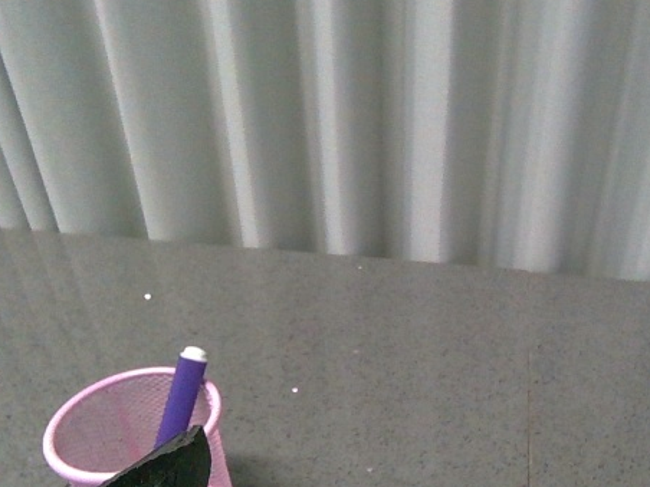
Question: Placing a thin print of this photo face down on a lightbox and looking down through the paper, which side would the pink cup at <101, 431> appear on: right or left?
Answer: right

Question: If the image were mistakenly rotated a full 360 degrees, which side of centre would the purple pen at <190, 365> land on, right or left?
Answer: left

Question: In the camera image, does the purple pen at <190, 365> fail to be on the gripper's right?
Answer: yes

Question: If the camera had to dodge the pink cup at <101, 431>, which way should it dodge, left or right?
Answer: right

